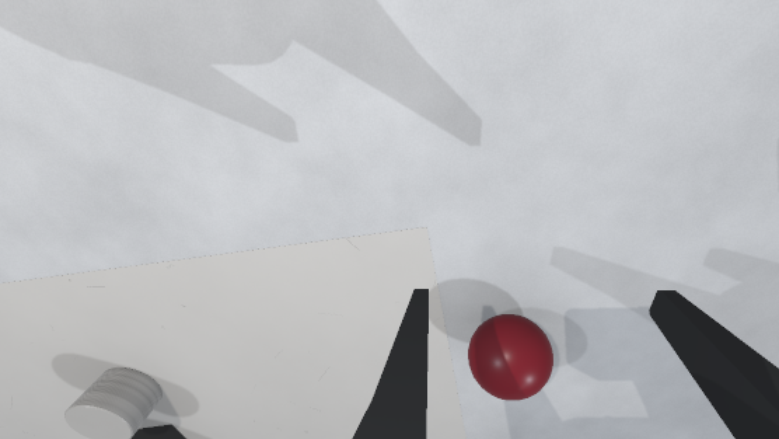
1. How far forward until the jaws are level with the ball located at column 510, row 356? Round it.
~3 cm.
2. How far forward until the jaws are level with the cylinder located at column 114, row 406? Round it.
~4 cm.
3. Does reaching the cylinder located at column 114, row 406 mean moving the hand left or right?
Left.
